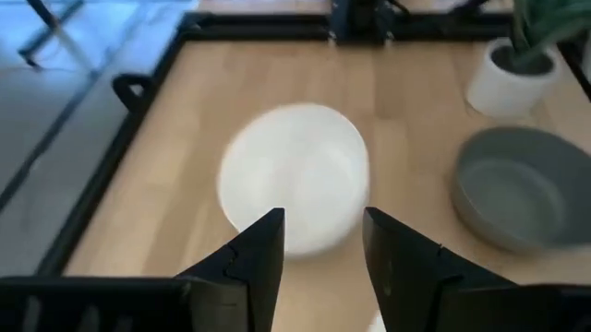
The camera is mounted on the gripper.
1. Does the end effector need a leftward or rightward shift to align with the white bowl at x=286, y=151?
Left, I think.
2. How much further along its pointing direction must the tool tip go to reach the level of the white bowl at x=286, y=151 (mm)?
220 millimeters from the fingertips.
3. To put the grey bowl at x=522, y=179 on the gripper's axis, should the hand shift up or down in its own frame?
To aim directly at the grey bowl at x=522, y=179, the end effector must shift, in its own frame, down.
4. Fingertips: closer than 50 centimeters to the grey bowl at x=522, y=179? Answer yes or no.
Yes
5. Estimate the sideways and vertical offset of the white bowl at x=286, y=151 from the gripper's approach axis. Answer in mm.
To center the white bowl at x=286, y=151 on the tool axis, the gripper moves 24 millimeters left and 39 millimeters down.
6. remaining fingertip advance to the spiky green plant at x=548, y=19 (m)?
About 0.282 meters.
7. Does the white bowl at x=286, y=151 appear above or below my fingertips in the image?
In the image, the white bowl at x=286, y=151 is above the fingertips.
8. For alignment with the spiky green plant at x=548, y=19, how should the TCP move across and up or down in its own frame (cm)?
Move the gripper 27.6 centimeters right and 10.1 centimeters up.
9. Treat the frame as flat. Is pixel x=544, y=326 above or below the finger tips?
Pixel x=544, y=326 appears below the finger tips in the frame.
